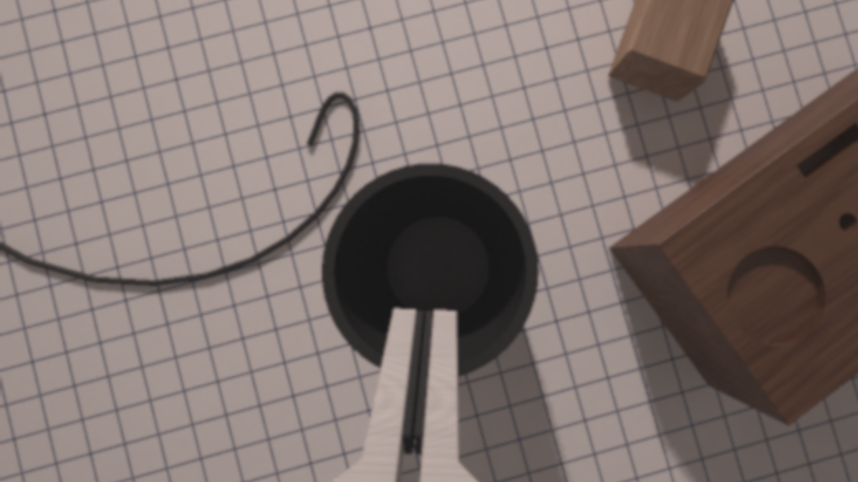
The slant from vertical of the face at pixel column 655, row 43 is 90°.
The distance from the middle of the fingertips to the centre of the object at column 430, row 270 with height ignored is 1.6 cm.
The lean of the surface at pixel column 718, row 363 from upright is 0°.
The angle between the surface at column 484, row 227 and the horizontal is 76°.
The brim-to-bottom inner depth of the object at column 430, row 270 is 6.5 cm.
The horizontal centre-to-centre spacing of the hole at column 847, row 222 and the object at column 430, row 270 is 15.9 cm.
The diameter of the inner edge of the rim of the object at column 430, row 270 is 6.7 cm.
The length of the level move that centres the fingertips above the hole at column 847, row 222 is 16.2 cm.
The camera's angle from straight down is 4°.
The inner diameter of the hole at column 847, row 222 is 0.7 cm.
